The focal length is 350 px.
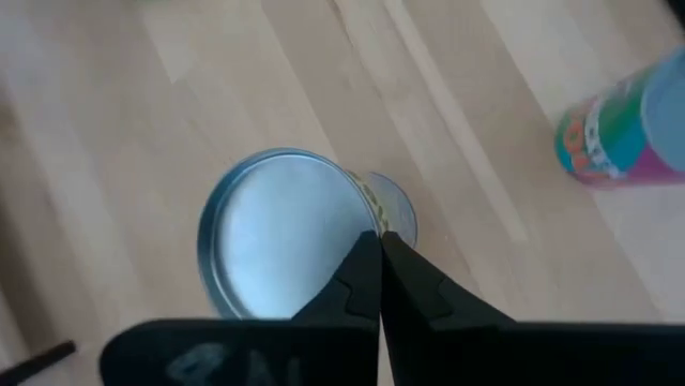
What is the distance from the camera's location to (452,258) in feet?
0.79

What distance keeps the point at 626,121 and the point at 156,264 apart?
0.32 metres

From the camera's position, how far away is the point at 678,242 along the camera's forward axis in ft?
0.72

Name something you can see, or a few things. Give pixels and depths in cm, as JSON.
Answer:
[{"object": "colourful can", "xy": [627, 122], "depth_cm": 16.4}]

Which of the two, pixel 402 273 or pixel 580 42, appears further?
pixel 580 42

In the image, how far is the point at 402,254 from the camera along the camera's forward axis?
3.38 inches

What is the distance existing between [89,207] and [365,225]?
0.28m

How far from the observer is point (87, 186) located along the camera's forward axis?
28.9 centimetres

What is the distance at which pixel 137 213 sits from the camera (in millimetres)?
281

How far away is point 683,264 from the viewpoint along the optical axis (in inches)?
8.60

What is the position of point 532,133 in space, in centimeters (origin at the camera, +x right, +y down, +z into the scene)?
(13.0, -3.8, 23.6)

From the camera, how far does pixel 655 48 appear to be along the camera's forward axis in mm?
226

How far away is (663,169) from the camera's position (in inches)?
6.26

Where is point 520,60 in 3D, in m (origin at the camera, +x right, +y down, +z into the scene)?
(0.124, -0.090, 0.239)

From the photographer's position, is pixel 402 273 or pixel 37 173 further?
pixel 37 173

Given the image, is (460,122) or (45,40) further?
(45,40)

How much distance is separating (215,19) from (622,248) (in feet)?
1.11

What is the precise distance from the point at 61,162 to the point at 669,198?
0.46m
